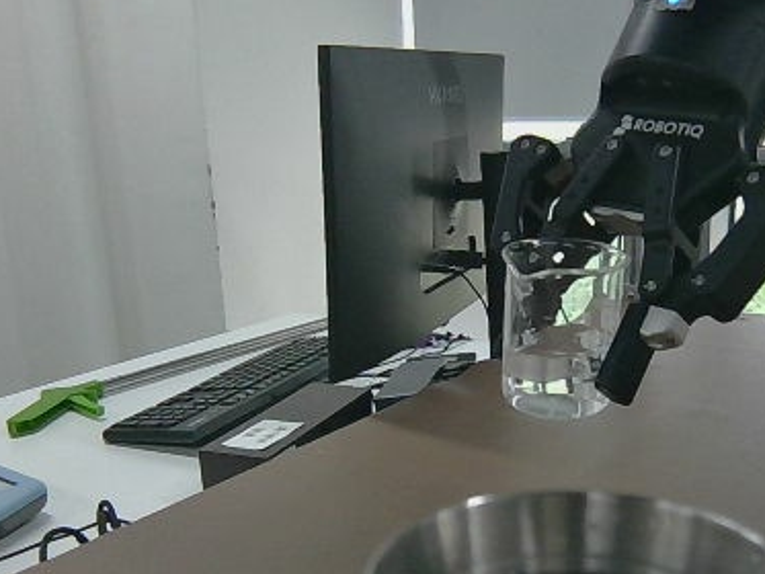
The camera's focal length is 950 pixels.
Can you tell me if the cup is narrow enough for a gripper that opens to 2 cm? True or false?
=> false
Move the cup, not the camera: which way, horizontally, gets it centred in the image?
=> left
